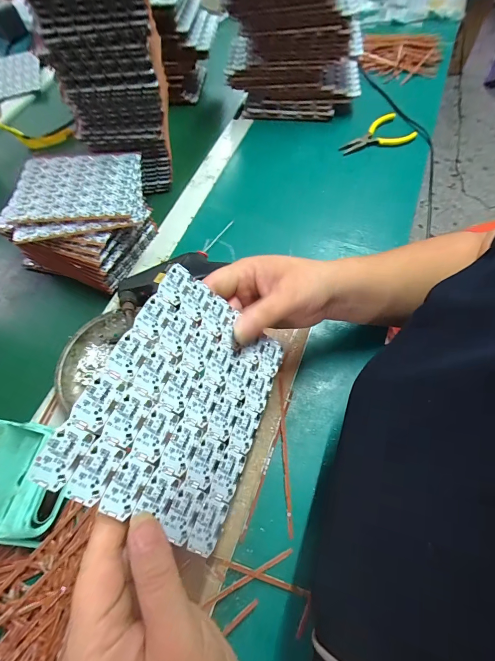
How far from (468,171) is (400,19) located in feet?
4.024

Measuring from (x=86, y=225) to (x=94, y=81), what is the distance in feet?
0.559

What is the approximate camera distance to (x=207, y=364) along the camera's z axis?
0.711ft

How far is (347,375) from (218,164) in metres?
0.402

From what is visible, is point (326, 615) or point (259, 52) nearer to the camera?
point (326, 615)

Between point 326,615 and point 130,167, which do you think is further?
point 130,167

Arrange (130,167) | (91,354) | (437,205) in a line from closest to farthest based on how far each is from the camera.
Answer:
1. (91,354)
2. (130,167)
3. (437,205)

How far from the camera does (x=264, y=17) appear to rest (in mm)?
469

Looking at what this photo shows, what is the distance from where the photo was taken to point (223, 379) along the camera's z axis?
0.725 feet

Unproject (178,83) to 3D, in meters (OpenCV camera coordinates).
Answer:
(-0.128, -0.454, 0.601)

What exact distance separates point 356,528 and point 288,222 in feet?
1.230

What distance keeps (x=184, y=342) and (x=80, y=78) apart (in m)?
0.369

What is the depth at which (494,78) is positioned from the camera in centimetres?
201.6

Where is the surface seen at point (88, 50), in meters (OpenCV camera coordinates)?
(-0.170, -0.299, 0.349)

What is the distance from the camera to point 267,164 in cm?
51.9

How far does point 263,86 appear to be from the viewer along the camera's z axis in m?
0.550

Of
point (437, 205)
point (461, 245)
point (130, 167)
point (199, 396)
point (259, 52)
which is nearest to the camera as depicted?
point (199, 396)

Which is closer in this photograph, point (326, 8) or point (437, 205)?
point (326, 8)

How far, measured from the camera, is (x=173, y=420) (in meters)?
0.193

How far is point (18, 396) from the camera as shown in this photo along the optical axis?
18.91 inches

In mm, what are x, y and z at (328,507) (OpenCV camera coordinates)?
(78, 169, 313)

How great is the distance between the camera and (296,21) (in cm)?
46.8

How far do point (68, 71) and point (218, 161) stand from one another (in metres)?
0.233
